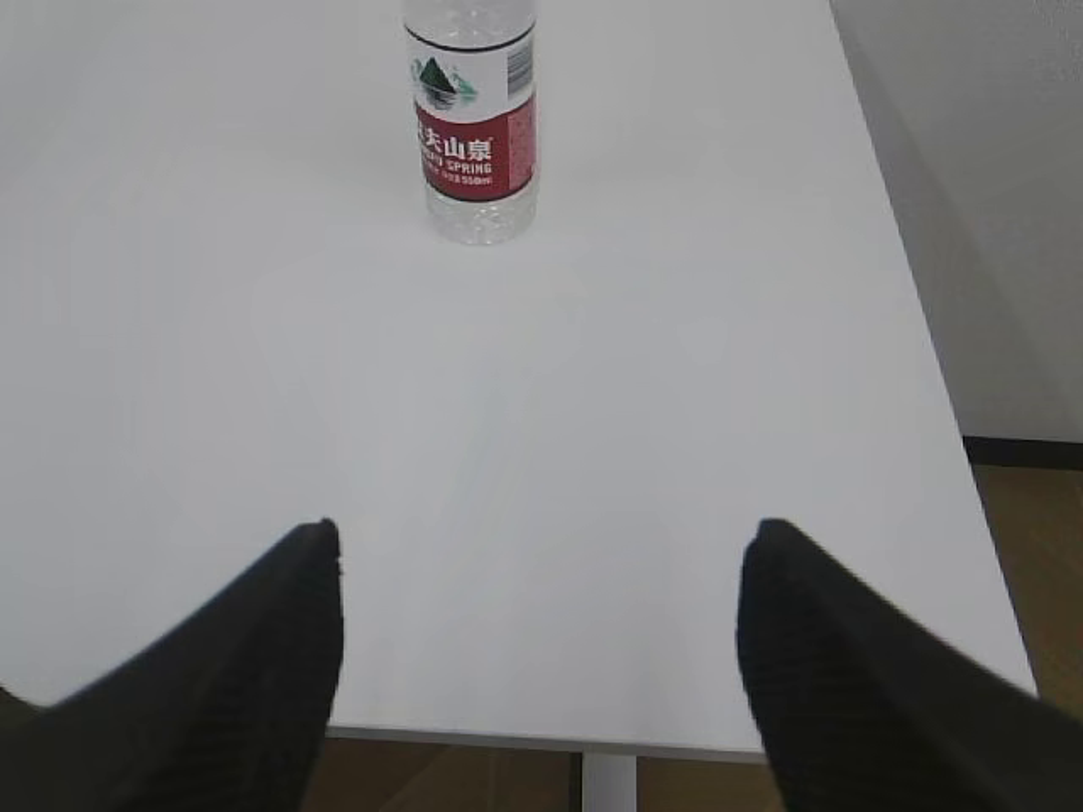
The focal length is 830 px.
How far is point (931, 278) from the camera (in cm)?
95.0
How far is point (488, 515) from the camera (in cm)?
37.5
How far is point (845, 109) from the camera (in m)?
0.564
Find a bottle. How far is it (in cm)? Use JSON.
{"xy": [474, 126], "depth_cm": 41.1}
